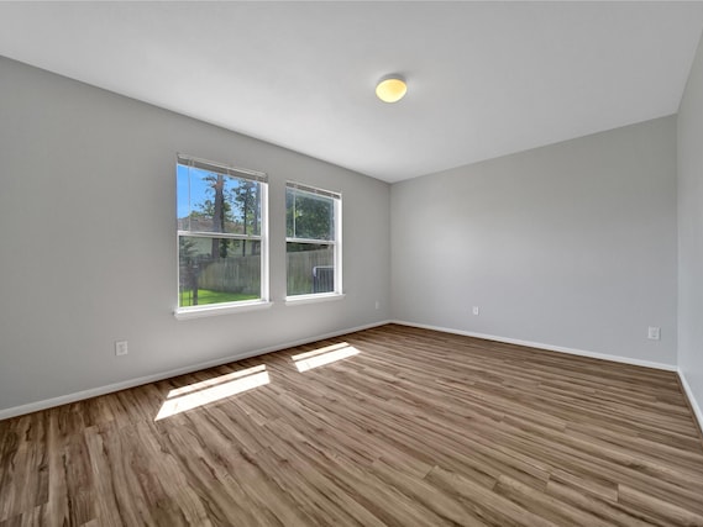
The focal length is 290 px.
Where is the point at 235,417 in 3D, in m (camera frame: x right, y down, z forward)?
(-0.84, 1.12, 2.14)

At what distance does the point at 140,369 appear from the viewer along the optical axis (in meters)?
2.72

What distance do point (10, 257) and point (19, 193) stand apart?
48 centimetres

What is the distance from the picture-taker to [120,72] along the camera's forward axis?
2326 mm

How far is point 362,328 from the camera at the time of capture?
493 centimetres

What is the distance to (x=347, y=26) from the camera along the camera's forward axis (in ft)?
6.14

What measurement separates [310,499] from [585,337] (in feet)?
11.9

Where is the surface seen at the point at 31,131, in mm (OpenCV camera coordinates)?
(-2411, -997, 2254)

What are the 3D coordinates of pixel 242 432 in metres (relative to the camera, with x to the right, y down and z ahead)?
(-0.72, 1.12, 1.96)

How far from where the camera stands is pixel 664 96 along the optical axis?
263 cm

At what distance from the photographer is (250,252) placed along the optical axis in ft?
11.7

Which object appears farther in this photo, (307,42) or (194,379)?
(194,379)

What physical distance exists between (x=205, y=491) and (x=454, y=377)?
221cm

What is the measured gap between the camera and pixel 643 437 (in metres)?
1.83

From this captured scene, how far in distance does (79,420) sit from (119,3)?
8.97 ft

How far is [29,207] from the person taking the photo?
2232 mm

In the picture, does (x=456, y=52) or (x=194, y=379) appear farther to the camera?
(x=194, y=379)

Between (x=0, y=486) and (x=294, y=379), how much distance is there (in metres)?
1.79

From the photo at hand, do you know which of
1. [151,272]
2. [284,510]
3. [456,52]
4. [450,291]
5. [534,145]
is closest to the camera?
[284,510]

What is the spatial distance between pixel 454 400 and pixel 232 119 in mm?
3400

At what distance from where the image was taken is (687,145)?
2.42 meters

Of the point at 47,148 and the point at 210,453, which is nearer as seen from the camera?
the point at 210,453

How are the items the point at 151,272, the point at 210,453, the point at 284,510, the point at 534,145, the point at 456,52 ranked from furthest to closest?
1. the point at 534,145
2. the point at 151,272
3. the point at 456,52
4. the point at 210,453
5. the point at 284,510
